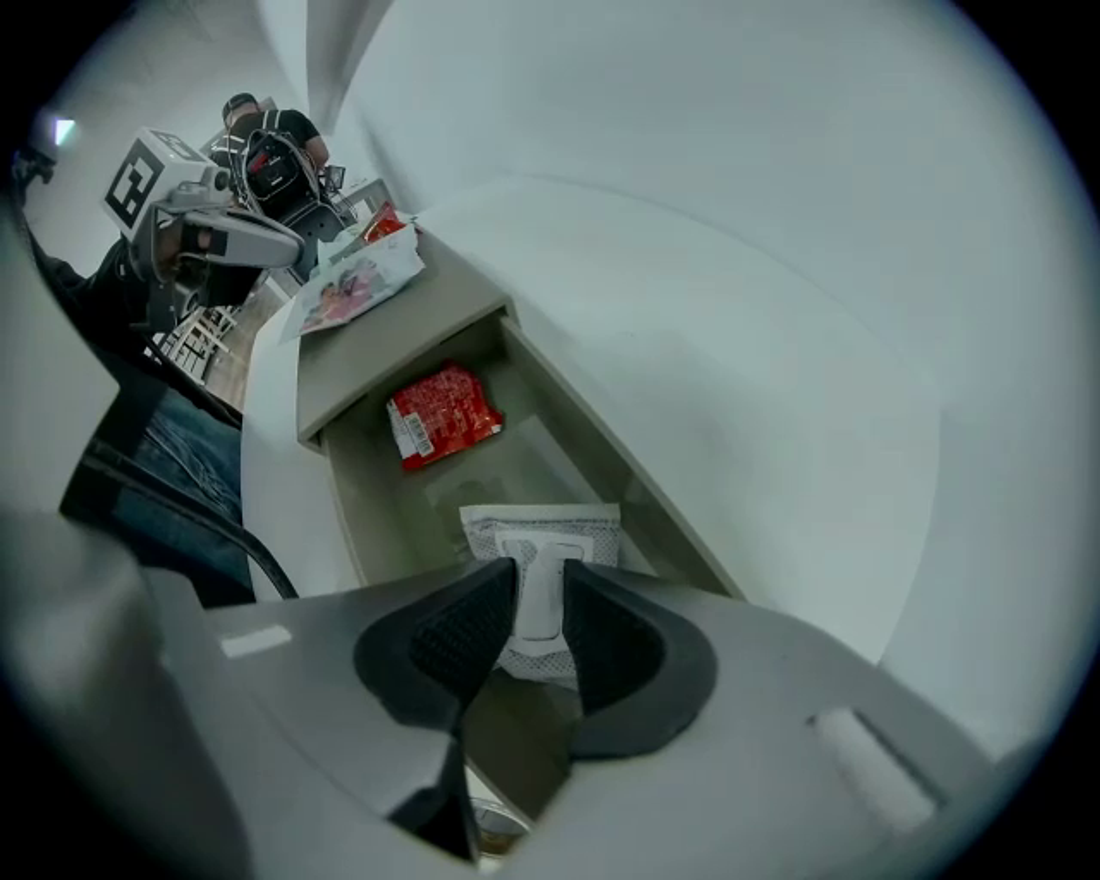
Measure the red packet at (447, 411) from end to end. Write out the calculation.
Physical span: about 5.4 cm
Edge pixels: (394, 438), (482, 394)
Span in pixels = sqrt((482 - 394)^2 + (438 - 394)^2) = 98 px
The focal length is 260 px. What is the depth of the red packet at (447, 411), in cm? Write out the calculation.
Distance = focal length * physical span / span in pixels = 260 * 5.4 / 98 = 14.3 cm
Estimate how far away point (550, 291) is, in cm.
20.2
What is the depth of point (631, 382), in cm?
15.4
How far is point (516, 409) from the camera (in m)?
0.143
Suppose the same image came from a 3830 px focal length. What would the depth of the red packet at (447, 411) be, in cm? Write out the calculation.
Distance = focal length * physical span / span in pixels = 3830 * 5.4 / 98 = 211.0 cm
